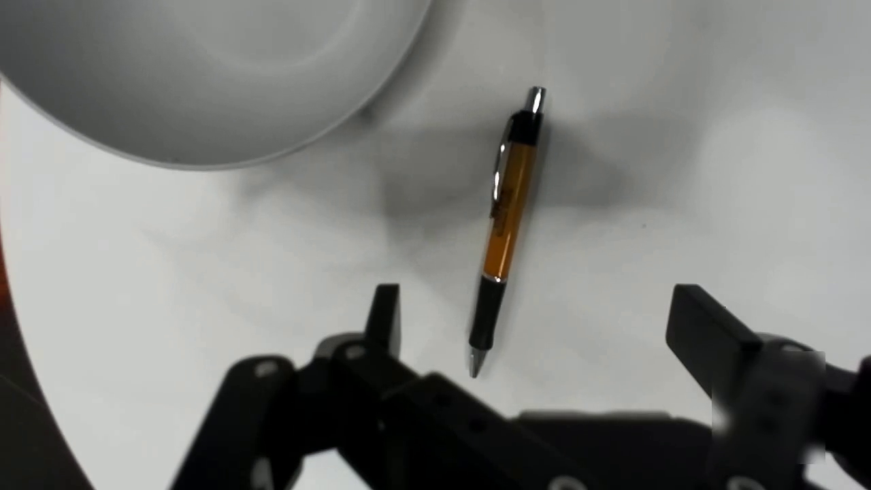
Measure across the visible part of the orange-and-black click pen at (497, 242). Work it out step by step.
Real span ≈ 13.9 cm
Opposite edges: (470, 373), (530, 90)
Span in the image = √((530 - 470)² + (373 - 90)²) = 289 px
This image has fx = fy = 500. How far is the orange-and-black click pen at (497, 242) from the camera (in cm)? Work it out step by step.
Distance = focal length × real span / span in the image = 500 × 13.9 / 289 = 24.0 cm
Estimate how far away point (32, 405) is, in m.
1.196
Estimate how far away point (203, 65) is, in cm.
22.1
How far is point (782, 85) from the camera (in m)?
0.213
